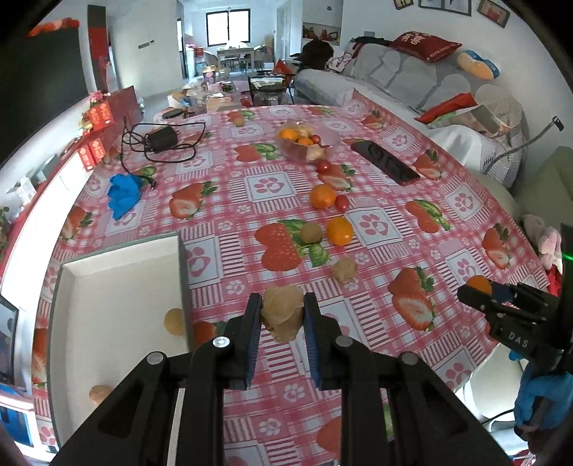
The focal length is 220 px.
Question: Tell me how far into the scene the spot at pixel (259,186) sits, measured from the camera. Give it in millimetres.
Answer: 346 millimetres

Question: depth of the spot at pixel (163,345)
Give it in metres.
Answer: 0.185 metres

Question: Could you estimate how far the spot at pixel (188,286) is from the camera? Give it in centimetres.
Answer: 23.3 centimetres

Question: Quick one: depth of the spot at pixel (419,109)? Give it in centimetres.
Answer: 121.0 centimetres

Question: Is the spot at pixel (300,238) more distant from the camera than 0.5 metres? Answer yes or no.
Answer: no

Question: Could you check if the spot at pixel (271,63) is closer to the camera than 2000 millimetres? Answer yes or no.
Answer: no

